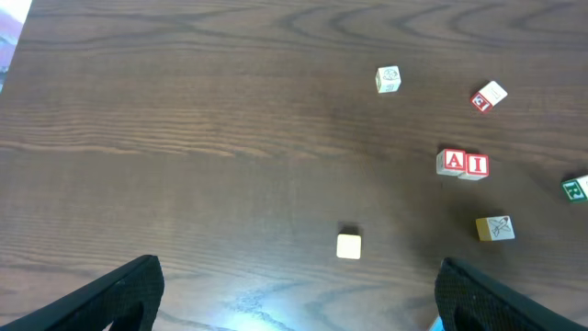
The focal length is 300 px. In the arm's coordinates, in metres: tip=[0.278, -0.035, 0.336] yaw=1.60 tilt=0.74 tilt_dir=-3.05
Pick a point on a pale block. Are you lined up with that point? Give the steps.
Pale block: pixel (347, 240)
Going straight down, the gripper lands at: (309, 256)
Gap right in the image ~ 0.053 m
Gap up in the image ~ 0.022 m
Image right, in the arm's axes = (cos(yaw), sin(yaw)) = (cos(1.60), sin(1.60)) = (-0.029, 1.000)
Image up, in the arm's axes = (-sin(yaw), cos(yaw)) = (-1.000, -0.029)
Move = gap right * image right + gap up * image up = 0.053 * (-0.029, 1.000) + 0.022 * (-1.000, -0.029) = (-0.024, 0.052) m
New position = tip + move = (0.278, -0.035) + (-0.024, 0.052) = (0.254, 0.017) m
Length of the move = sqrt((-0.024)**2 + 0.052**2) = 0.057 m
Lined up (within 0.02 m)? 0.057 >= 0.02, so no
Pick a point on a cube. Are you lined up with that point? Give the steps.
Cube: pixel (389, 81)
Going straight down, the gripper lands at: (309, 256)
Gap right in the image ~ 0.124 m
Gap up in the image ~ 0.258 m
Image right, in the arm's axes = (cos(yaw), sin(yaw)) = (cos(1.60), sin(1.60)) = (-0.029, 1.000)
Image up, in the arm's axes = (-sin(yaw), cos(yaw)) = (-1.000, -0.029)
Move = gap right * image right + gap up * image up = 0.124 * (-0.029, 1.000) + 0.258 * (-1.000, -0.029) = (-0.262, 0.117) m
New position = tip + move = (0.278, -0.035) + (-0.262, 0.117) = (0.016, 0.082) m
Length of the move = sqrt((-0.262)**2 + 0.117**2) = 0.287 m
Lined up (within 0.02 m)? 0.287 >= 0.02, so no
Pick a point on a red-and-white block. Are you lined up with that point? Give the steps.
Red-and-white block: pixel (452, 156)
Going straight down, the gripper lands at: (309, 256)
Gap right in the image ~ 0.201 m
Gap up in the image ~ 0.136 m
Image right, in the arm's axes = (cos(yaw), sin(yaw)) = (cos(1.60), sin(1.60)) = (-0.029, 1.000)
Image up, in the arm's axes = (-sin(yaw), cos(yaw)) = (-1.000, -0.029)
Move = gap right * image right + gap up * image up = 0.201 * (-0.029, 1.000) + 0.136 * (-1.000, -0.029) = (-0.142, 0.197) m
New position = tip + move = (0.278, -0.035) + (-0.142, 0.197) = (0.136, 0.162) m
Length of the move = sqrt((-0.142)**2 + 0.197**2) = 0.243 m
Lined up (within 0.02 m)? 0.243 >= 0.02, so no
